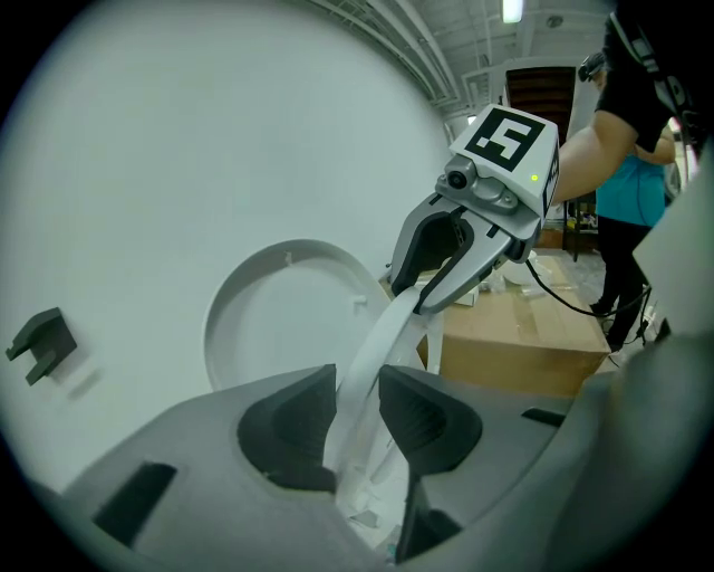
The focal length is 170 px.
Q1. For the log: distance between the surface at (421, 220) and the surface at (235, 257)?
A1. I'd say 42.9 cm.

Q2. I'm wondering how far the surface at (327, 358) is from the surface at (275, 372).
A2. Somewhere around 9.8 cm.

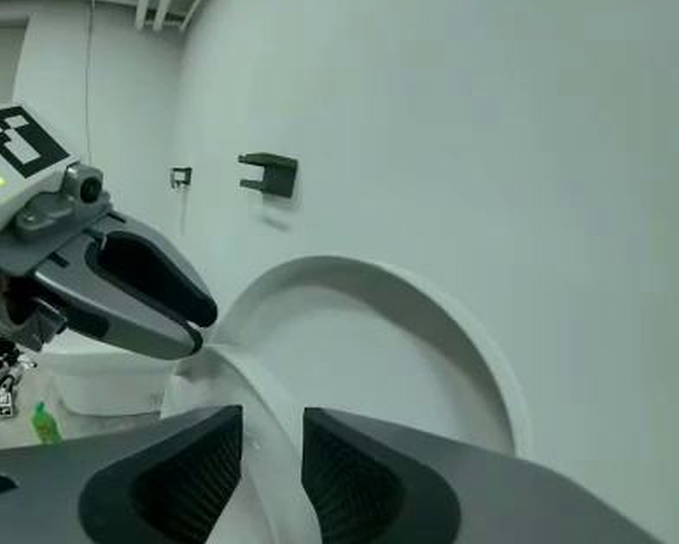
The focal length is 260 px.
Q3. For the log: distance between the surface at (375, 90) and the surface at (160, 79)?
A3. I'd say 270.6 cm.

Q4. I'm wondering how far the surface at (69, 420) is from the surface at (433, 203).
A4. Somewhere around 148.4 cm.

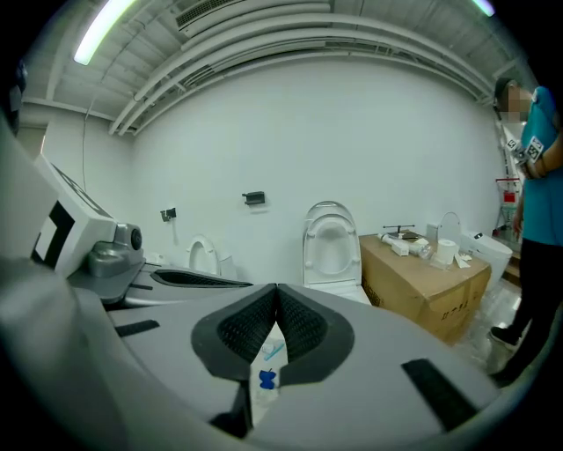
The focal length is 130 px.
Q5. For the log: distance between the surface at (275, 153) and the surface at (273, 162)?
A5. I'd say 8.2 cm.

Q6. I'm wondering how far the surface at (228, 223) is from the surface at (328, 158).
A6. Somewhere around 109.1 cm.

